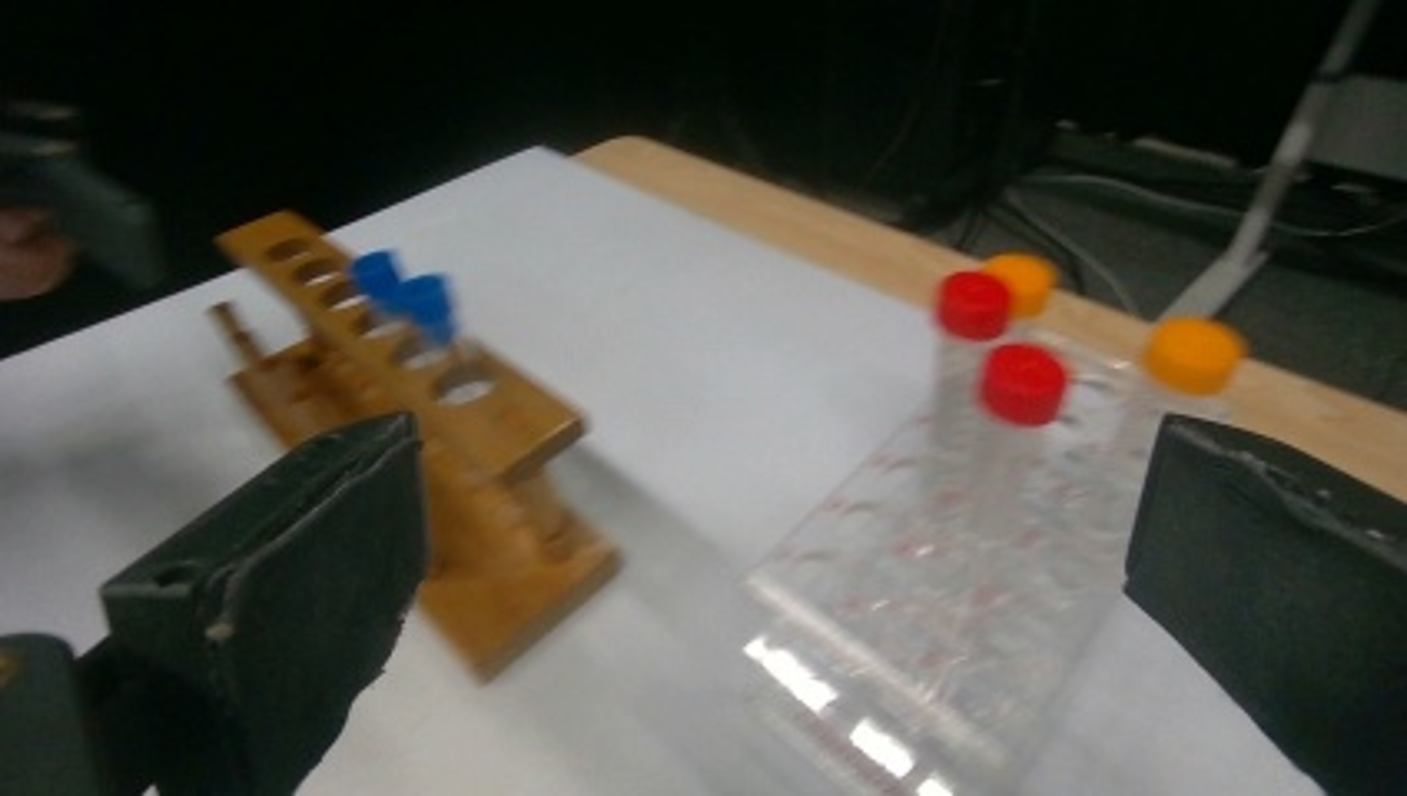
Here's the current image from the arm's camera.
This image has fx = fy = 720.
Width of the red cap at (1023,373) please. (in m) It measures about 0.019 m.
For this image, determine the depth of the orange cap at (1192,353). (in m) I'd say 0.184 m.
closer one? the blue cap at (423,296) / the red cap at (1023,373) The red cap is nearer the lens.
